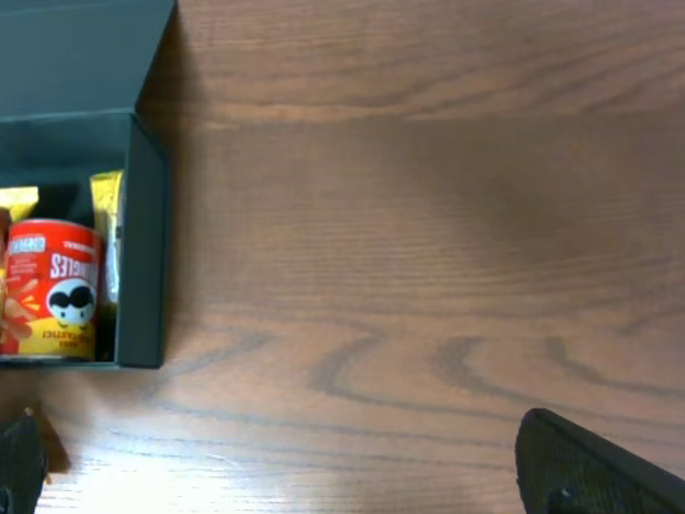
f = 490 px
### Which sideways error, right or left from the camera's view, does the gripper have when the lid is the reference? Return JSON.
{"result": "right"}

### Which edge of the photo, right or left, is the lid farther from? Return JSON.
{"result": "right"}

